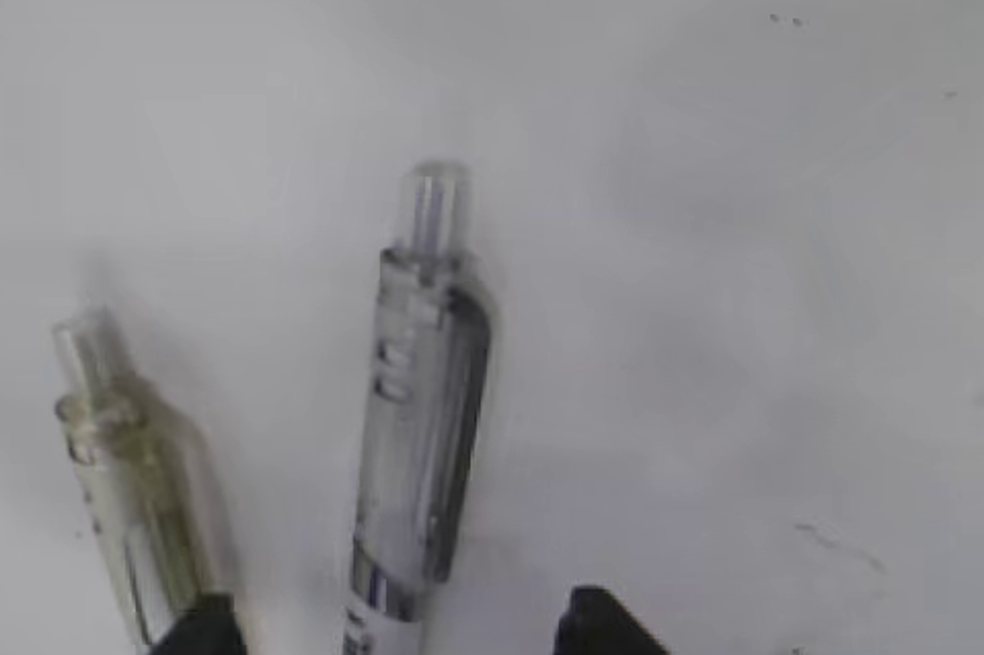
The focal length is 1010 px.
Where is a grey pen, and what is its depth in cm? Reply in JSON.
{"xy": [403, 633], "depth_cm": 14.8}
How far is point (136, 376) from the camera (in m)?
0.15
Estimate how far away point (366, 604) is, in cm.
14.6
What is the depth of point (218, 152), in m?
0.14
